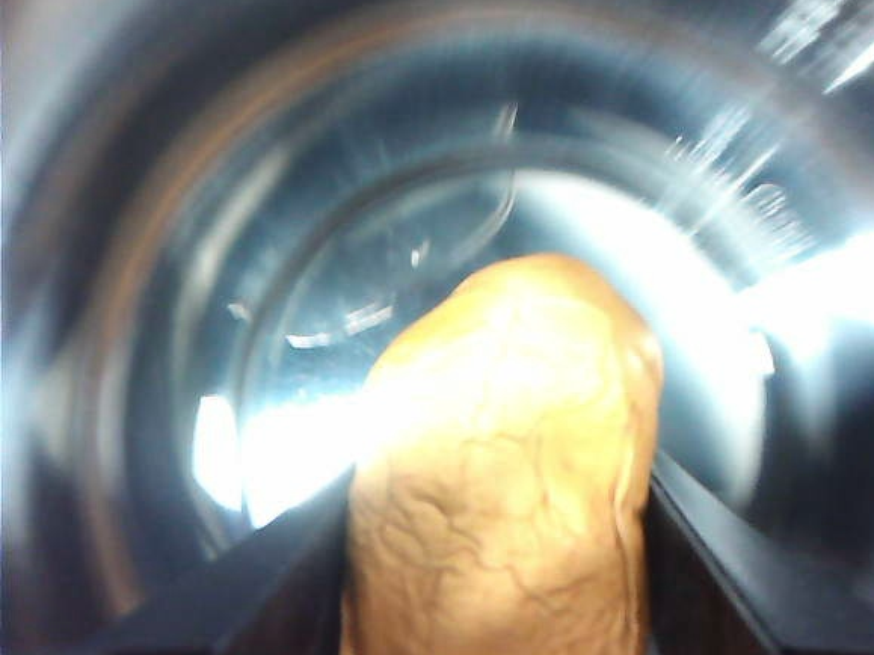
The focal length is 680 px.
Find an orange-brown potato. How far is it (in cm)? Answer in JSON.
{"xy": [498, 535], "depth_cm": 9.3}
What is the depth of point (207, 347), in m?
0.17
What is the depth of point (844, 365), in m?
0.15
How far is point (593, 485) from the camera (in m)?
0.10
